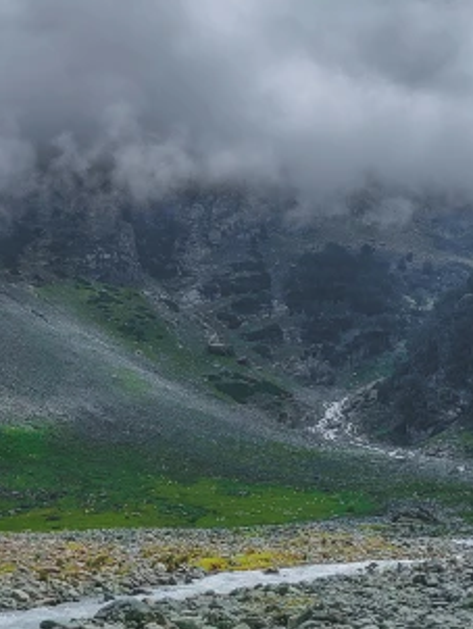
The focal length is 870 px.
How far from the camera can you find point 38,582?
4375 centimetres

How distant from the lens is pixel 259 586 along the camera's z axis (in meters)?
40.6

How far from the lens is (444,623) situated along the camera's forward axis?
29162mm

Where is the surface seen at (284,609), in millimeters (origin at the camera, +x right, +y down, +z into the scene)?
(1854, 11699, 32626)

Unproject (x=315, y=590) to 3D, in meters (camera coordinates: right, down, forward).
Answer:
(3.68, 13.04, 38.86)

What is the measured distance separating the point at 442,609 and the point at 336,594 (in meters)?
5.92

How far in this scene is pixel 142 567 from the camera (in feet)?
168

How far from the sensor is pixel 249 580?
47.6 m

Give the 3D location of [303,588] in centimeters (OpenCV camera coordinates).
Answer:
(317, 1328, 3994)

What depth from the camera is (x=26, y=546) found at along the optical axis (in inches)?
2575

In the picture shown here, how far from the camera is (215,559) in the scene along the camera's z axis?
5650cm

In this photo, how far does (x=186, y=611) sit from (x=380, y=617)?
7667 millimetres

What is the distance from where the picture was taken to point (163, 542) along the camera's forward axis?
71.7 meters

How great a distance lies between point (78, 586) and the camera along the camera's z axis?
4340 centimetres
